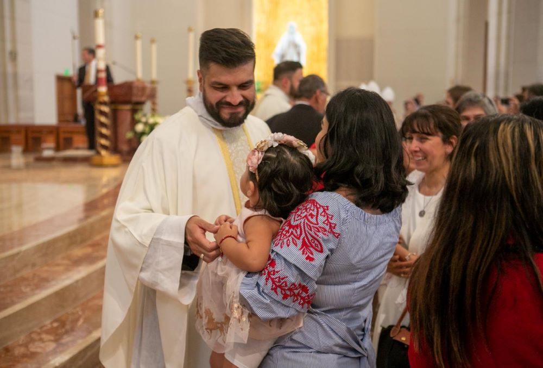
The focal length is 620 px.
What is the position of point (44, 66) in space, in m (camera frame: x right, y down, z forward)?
(-5.43, -2.82, 14.88)

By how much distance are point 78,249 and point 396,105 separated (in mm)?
11004

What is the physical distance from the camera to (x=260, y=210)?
2.04 metres

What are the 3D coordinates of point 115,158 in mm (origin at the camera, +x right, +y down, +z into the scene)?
(-2355, -377, 9367)

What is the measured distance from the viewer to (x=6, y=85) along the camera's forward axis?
536 inches

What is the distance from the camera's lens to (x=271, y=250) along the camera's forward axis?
1.88 m

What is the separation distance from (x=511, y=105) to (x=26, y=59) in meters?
10.9

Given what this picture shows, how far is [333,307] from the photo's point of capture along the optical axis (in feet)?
6.43

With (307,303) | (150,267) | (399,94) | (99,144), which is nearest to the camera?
(307,303)

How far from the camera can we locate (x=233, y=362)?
2055mm

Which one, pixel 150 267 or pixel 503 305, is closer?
pixel 503 305

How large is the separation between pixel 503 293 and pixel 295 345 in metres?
0.76

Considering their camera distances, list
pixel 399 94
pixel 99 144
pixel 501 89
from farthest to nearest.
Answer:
pixel 399 94
pixel 501 89
pixel 99 144

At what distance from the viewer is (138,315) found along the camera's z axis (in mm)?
2744

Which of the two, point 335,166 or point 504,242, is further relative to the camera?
point 335,166

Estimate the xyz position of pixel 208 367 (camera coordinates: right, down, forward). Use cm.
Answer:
(-28, 82, 278)

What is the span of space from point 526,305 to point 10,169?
29.4 feet

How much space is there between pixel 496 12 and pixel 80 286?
10574 mm

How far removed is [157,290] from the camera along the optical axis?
2.60 m

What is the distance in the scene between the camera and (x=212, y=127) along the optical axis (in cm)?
294

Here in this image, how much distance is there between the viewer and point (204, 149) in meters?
2.86

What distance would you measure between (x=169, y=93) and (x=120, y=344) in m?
12.8

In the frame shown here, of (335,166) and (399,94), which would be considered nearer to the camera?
(335,166)
